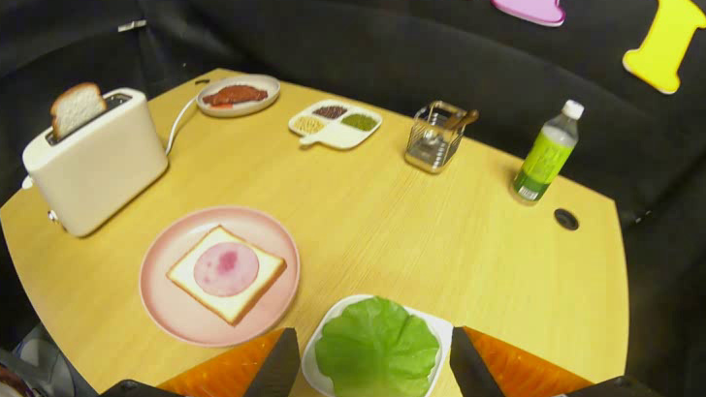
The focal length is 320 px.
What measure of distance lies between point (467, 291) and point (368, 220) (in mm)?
179

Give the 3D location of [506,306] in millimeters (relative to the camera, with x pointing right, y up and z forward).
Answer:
(192, -157, 346)

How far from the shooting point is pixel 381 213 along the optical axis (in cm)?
46.1

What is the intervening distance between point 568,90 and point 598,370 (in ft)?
1.96

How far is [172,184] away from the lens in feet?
1.56

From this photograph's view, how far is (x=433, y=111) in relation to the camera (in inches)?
21.60

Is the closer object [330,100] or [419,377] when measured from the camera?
[419,377]

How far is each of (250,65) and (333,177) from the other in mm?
594

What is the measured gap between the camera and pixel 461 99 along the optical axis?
0.65m

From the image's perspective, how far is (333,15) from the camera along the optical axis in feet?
2.05

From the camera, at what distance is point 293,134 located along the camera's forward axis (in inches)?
23.82

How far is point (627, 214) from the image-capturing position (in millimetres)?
623

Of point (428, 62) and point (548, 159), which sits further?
point (428, 62)

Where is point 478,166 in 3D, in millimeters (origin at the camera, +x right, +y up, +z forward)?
(235, 72, 564)

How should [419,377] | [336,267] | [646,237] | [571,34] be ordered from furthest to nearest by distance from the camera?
[646,237], [571,34], [336,267], [419,377]

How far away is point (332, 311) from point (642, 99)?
29.33 inches

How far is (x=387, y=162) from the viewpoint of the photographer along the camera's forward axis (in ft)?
1.82

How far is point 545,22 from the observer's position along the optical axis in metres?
0.44

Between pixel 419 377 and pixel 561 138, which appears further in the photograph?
pixel 561 138

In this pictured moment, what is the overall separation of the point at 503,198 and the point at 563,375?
0.47 m

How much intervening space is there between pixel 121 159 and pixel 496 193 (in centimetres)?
60.6

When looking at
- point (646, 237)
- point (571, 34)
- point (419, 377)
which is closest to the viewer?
point (419, 377)

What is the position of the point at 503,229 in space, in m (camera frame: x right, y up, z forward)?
(0.229, -0.055, 0.445)
